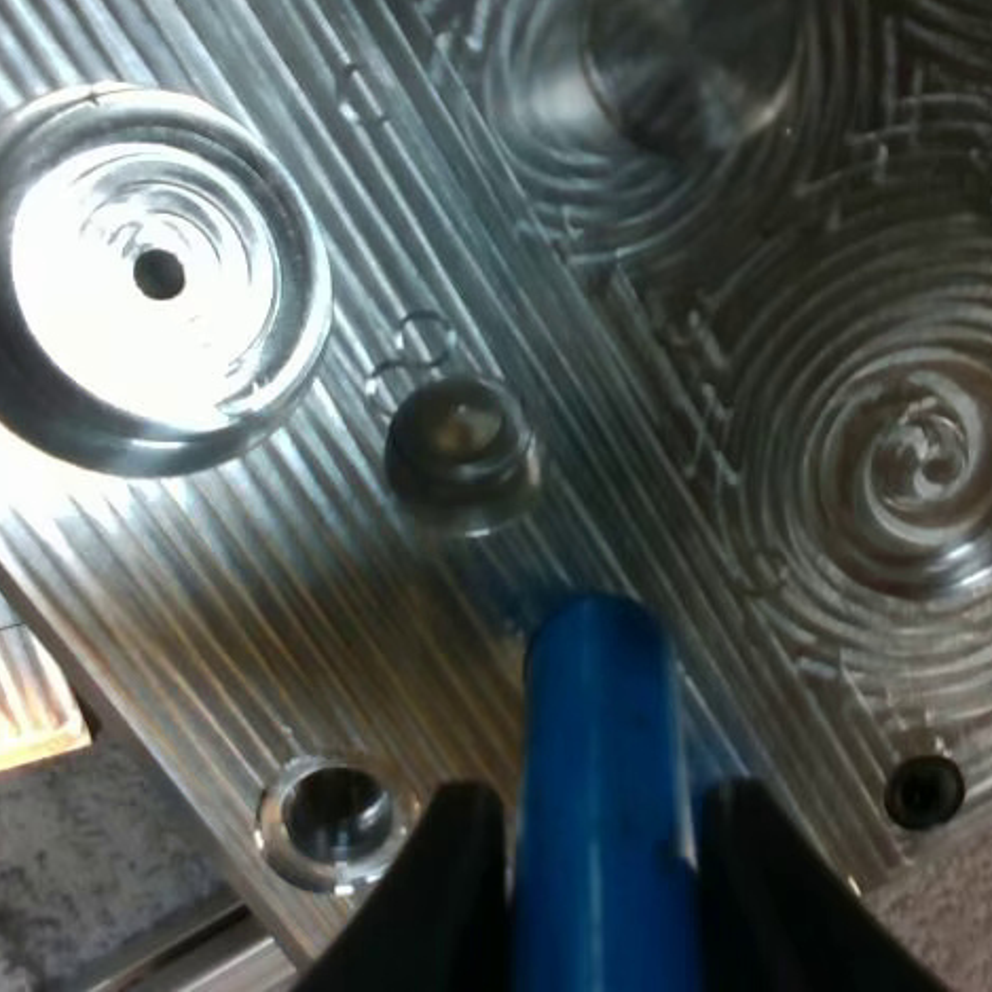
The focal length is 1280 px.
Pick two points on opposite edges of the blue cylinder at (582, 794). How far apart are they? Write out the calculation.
Real size ≈ 1.4 cm
Endpoints: (523, 794), (684, 794)
Apparent size = 684 − 523 = 161 px
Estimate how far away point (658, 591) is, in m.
0.15
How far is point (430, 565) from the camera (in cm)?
14.9
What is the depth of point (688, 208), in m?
0.14
